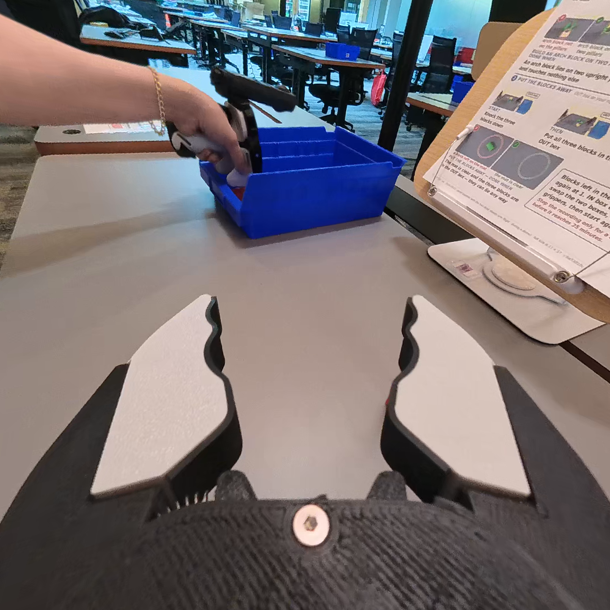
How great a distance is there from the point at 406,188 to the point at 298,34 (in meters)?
4.157

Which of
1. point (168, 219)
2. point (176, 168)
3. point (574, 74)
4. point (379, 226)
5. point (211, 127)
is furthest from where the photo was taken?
point (176, 168)

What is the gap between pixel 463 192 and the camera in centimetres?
38.3

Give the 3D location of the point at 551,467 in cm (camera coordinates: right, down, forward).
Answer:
(5.0, 3.3, 6.0)

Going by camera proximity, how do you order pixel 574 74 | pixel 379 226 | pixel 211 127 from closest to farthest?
pixel 574 74 → pixel 211 127 → pixel 379 226

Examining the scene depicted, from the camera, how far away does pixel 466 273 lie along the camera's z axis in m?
0.445

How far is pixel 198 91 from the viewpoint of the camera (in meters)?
0.404

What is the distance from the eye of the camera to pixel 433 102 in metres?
1.901

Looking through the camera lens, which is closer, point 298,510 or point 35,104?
point 298,510

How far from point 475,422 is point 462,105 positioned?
0.488 metres

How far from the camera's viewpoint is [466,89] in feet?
6.292

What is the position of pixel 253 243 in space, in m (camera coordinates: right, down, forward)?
(-0.076, -0.092, 0.467)

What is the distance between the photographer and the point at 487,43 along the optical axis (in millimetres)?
1567

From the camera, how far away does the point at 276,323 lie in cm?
34.8

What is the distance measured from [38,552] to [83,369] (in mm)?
280

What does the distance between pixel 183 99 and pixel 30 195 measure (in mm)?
317

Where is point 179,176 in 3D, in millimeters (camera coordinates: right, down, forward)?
(-250, -257, 626)

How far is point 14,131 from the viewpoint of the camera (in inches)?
111.17

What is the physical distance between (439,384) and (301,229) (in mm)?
455

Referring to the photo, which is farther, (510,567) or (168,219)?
(168,219)

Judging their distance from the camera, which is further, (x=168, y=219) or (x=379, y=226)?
(x=379, y=226)

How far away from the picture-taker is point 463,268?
456 millimetres

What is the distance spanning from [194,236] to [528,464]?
478 mm
